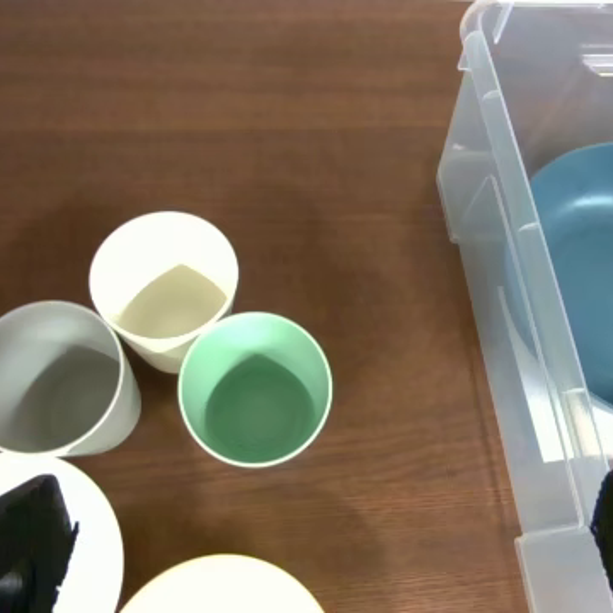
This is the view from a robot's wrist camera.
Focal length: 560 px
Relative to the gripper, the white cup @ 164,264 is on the left.
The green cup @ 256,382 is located 10.4 in from the end effector's fingertips.
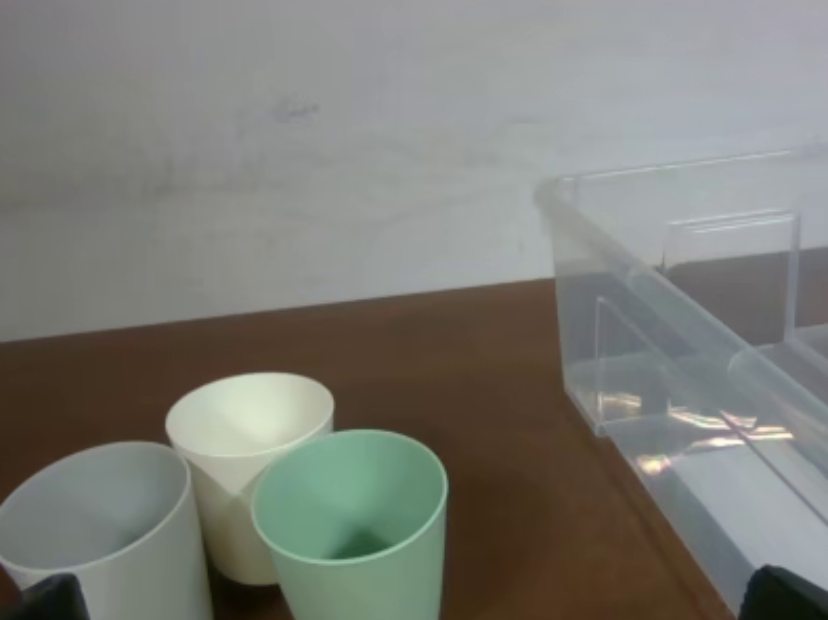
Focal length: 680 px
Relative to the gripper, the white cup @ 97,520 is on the left.
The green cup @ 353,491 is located 8.4 in from the end effector's fingertips.
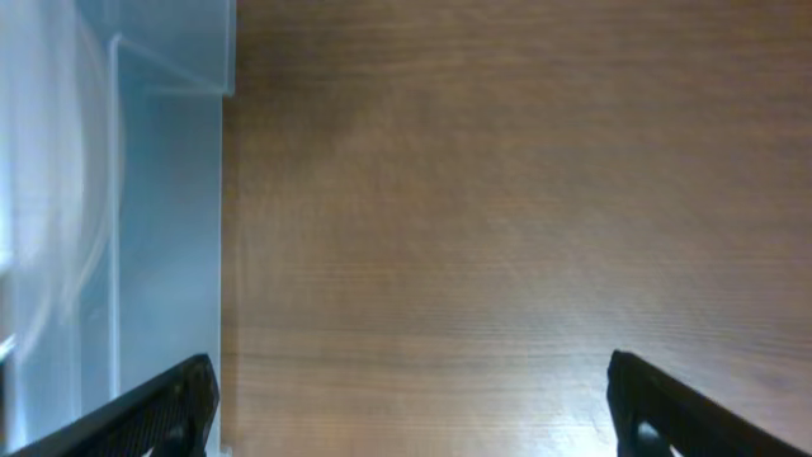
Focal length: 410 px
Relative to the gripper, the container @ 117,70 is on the left.
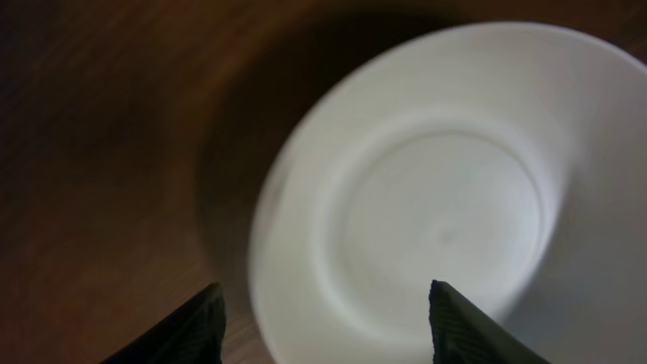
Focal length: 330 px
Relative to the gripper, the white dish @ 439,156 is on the right.
